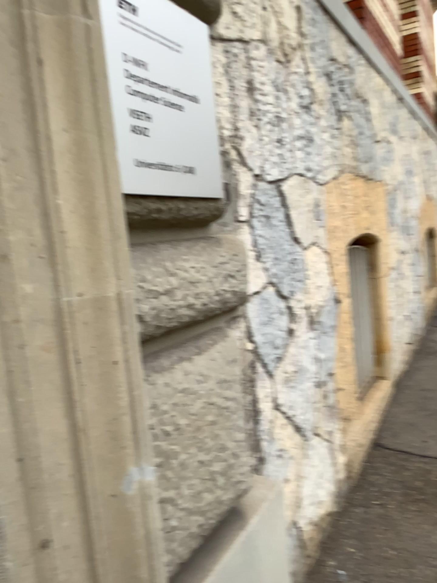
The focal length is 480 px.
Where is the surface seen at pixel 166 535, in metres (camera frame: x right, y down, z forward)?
(-0.10, 0.50, 0.96)

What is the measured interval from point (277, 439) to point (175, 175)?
1056mm

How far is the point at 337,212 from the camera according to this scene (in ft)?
7.90

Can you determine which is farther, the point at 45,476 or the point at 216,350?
the point at 216,350

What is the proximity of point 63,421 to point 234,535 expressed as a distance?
712mm

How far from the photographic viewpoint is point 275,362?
1.68 metres

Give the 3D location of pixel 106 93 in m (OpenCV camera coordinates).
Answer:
(-0.17, -0.29, 0.74)

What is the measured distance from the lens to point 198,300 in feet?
3.61

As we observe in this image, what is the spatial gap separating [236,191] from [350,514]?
1.61 metres

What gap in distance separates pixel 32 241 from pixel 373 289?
9.56ft

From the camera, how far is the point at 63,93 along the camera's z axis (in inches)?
27.3

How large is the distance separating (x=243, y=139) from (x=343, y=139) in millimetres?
1235

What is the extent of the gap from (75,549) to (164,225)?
0.67m

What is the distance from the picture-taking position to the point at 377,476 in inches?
98.3

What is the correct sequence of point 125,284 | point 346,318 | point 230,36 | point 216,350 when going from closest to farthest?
point 125,284 < point 216,350 < point 230,36 < point 346,318

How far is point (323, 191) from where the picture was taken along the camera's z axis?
222 centimetres

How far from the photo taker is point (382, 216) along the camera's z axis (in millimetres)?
3326

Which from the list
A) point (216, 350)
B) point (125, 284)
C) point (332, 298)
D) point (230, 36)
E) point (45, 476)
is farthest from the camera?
point (332, 298)

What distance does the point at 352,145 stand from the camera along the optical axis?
269 cm

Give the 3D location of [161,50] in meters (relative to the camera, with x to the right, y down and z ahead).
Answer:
(-0.11, -0.48, 0.98)

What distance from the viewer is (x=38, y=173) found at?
0.67 metres

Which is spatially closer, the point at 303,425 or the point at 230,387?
the point at 230,387

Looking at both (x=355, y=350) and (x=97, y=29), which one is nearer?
(x=97, y=29)
